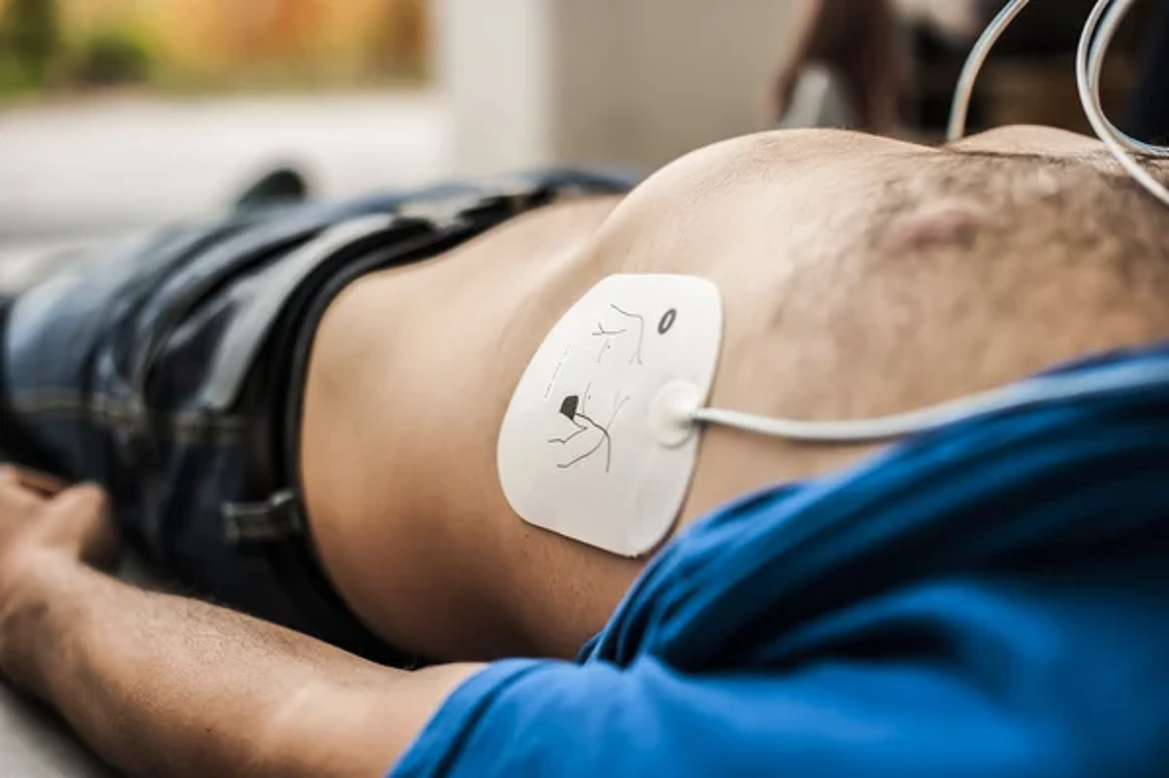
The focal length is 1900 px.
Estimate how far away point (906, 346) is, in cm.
79.4
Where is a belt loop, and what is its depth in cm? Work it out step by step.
Position in the image: (263, 519)
Endpoints: (225, 527), (301, 515)
Size in pixels = sqrt((301 - 225)**2 + (527 - 515)**2) = 77 px
Real size ~ 4.5 cm
Depth = focal length * real size / size in pixels = 1900 * 4.5 / 77 = 111.0 cm
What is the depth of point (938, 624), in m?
0.733
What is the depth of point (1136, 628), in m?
0.719
